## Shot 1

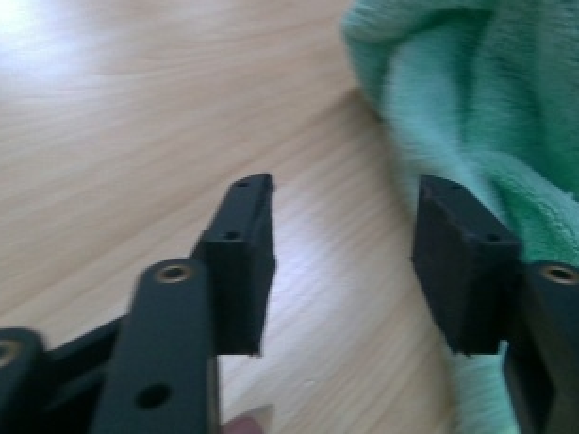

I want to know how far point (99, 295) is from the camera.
I'd say 165 mm.
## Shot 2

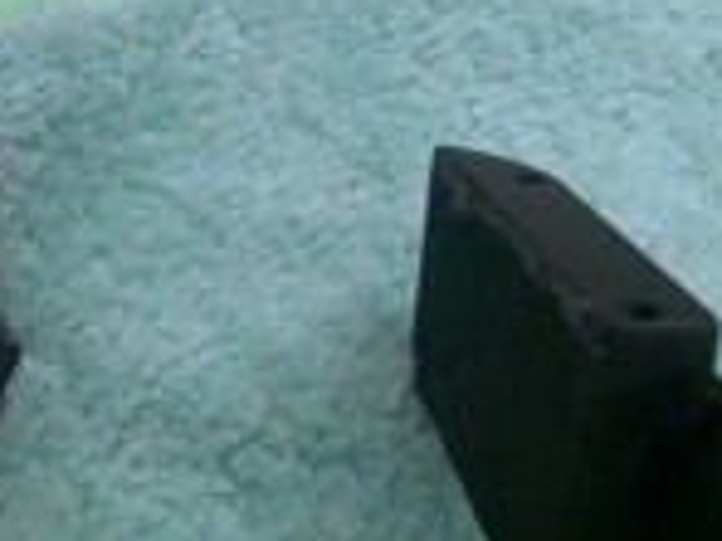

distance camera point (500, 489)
Estimated at 89 mm.
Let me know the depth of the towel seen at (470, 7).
Roughly 138 mm from the viewpoint.
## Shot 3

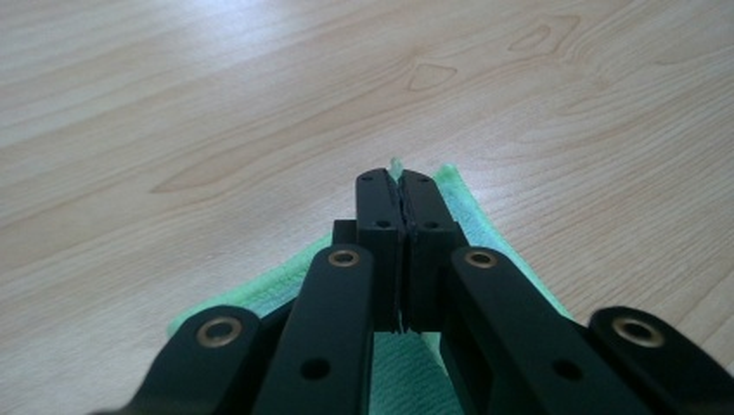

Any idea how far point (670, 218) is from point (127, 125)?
~251 mm
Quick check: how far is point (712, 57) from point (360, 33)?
Approximately 215 mm.
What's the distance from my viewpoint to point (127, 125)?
Around 162 mm.
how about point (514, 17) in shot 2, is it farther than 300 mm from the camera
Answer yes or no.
no
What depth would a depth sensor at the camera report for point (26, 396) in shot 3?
Depth: 118 mm.
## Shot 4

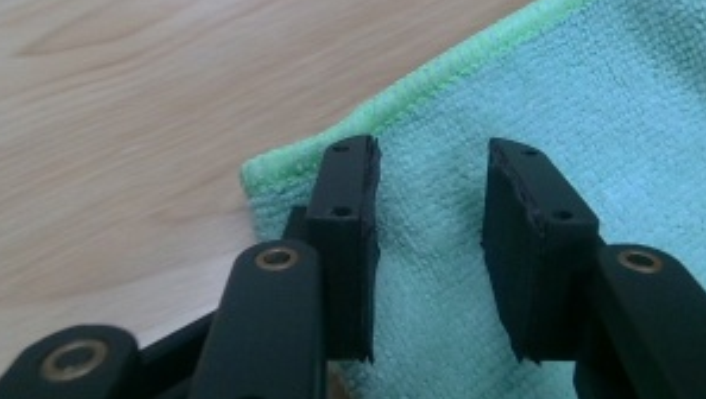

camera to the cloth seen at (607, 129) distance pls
Close to 111 mm.
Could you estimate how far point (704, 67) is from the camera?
Depth: 117 mm.
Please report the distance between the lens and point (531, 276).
Close to 74 mm.
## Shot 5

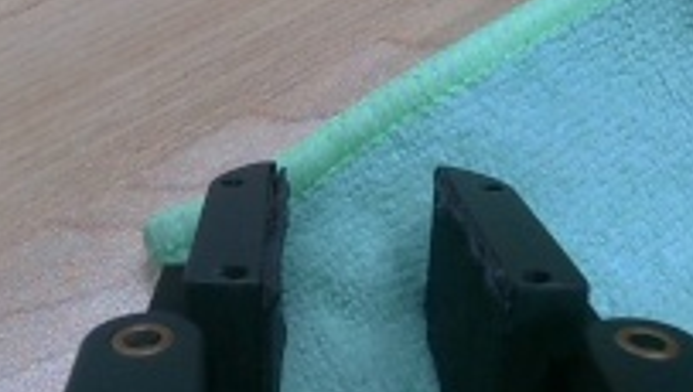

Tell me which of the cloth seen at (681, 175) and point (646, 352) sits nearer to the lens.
It's point (646, 352).
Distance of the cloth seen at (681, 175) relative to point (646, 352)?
Estimated: 58 mm.
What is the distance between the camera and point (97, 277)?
Somewhere near 107 mm.
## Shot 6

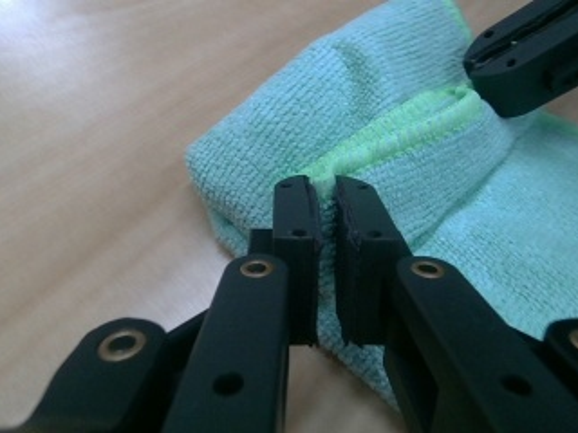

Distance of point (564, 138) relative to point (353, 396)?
~123 mm
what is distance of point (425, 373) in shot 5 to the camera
Looks like 97 mm.
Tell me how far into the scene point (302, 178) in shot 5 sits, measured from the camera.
Somewhere near 107 mm.
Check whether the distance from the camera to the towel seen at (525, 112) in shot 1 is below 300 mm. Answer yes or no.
yes
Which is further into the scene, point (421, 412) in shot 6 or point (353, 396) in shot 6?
Looks like point (353, 396) in shot 6.
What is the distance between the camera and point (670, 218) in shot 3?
The camera is 175 mm from point (670, 218) in shot 3.
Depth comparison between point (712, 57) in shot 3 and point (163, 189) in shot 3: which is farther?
Point (712, 57) in shot 3 is further.
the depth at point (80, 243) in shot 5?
Roughly 109 mm from the viewpoint.
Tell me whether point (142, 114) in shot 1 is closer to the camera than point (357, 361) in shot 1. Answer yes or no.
no
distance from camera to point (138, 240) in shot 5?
The camera is 111 mm from point (138, 240) in shot 5.
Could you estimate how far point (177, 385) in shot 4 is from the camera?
Looks like 67 mm.
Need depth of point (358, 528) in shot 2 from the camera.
I'd say 96 mm.
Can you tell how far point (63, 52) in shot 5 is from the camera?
Approximately 123 mm.
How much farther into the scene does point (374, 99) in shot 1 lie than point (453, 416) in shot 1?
Around 90 mm deeper.
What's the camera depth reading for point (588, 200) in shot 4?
Around 104 mm.
